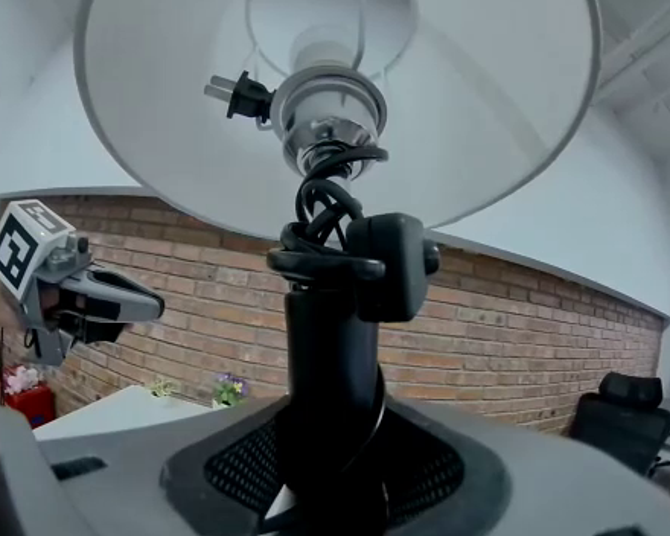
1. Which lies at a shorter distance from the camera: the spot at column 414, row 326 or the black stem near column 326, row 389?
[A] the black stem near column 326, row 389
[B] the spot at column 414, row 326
[A]
